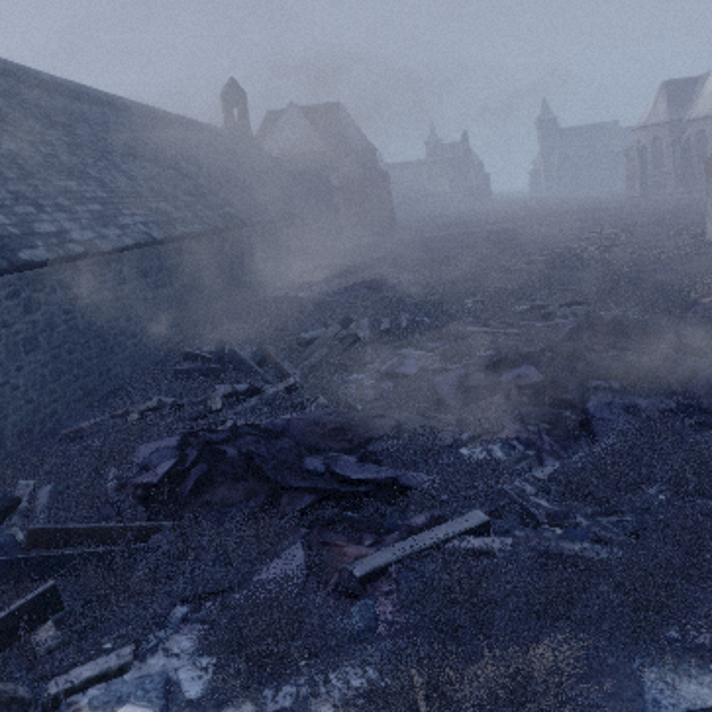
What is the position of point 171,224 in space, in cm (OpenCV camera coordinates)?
(-497, -356, 1631)

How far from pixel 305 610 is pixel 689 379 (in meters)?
6.31

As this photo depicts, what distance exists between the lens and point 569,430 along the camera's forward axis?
8177 mm

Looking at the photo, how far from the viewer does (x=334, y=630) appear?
4.61m

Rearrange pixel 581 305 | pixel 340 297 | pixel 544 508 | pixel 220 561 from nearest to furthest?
pixel 220 561, pixel 544 508, pixel 581 305, pixel 340 297

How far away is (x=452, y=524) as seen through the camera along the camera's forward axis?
19.5ft

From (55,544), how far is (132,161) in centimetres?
1594

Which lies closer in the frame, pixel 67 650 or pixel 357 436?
pixel 67 650

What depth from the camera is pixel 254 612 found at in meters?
4.54

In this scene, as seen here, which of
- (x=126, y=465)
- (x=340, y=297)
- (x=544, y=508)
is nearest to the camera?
(x=544, y=508)

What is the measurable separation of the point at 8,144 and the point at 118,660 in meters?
12.6

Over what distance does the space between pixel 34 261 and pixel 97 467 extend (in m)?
4.34

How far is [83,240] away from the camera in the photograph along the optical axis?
1182cm

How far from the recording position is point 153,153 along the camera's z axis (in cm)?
2224

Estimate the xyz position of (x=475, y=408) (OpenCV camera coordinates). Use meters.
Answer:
(1.58, 0.67, 8.63)

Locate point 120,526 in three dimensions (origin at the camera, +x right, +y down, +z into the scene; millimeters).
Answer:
(-2262, 1602, 6084)

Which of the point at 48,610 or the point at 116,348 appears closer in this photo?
the point at 48,610

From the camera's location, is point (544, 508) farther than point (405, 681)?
Yes

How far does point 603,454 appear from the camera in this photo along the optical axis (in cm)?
682

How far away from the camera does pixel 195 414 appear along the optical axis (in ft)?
30.3

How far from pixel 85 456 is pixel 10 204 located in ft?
19.4

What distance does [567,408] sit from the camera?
8.53 m

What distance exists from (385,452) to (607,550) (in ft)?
9.46
